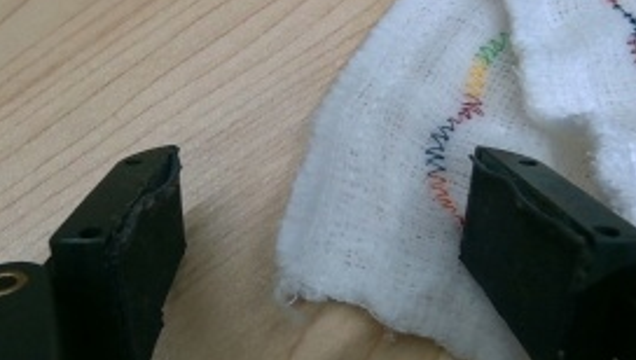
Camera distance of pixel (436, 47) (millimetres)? 127
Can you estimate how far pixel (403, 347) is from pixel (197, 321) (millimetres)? 41
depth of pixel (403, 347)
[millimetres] 100
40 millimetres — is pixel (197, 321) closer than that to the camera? no
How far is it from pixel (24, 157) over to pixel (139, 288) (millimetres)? 57
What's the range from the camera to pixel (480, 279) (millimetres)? 96
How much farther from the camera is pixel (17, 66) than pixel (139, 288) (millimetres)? 45
